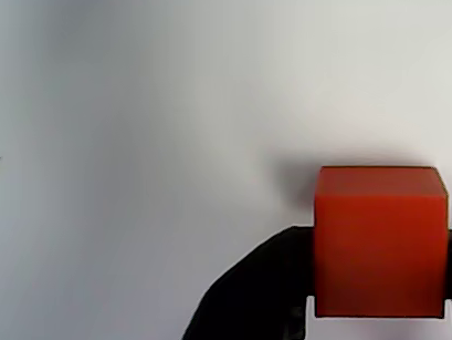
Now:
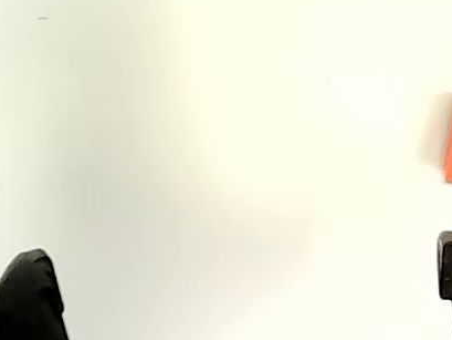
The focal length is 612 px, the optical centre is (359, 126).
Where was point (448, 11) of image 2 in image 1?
out of view
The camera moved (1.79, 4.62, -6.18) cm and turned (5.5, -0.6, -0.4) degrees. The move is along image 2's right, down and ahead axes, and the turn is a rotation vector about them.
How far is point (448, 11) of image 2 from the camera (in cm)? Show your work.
Match in image 1: out of view, so can't triangulate
Estimated depth ~ 16.6 cm
